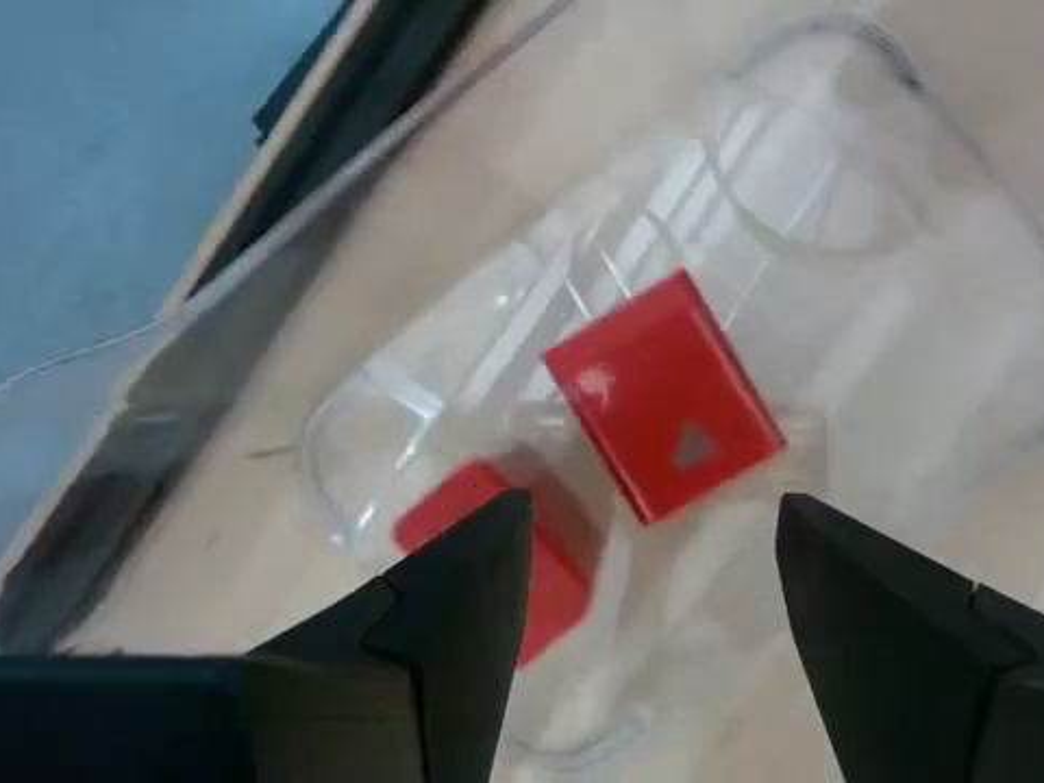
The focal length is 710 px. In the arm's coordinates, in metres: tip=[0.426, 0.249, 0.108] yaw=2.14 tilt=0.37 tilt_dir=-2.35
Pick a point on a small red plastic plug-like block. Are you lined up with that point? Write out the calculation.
Small red plastic plug-like block: pixel (651, 377)
Going straight down, the gripper lands at: (652, 474)
Error right in the picture: about 0.000 m
Error up in the picture: about 0.026 m
Picture right, in the arm's axes = (cos(yaw), sin(yaw)) = (cos(2.14), sin(2.14)) = (-0.539, 0.842)
Picture up, in the arm's axes = (-sin(yaw), cos(yaw)) = (-0.842, -0.539)
Move = error right * picture right + error up * picture up = 0.000 * (-0.539, 0.842) + 0.026 * (-0.842, -0.539) = (-0.022, -0.014) m
New position = tip + move = (0.426, 0.249) + (-0.022, -0.014) = (0.404, 0.235) m
Distance to move = sqrt((-0.022)^2 + (-0.014)^2) = 0.026 m
Lined up (within 0.02 m)? 0.026 >= 0.02, so no
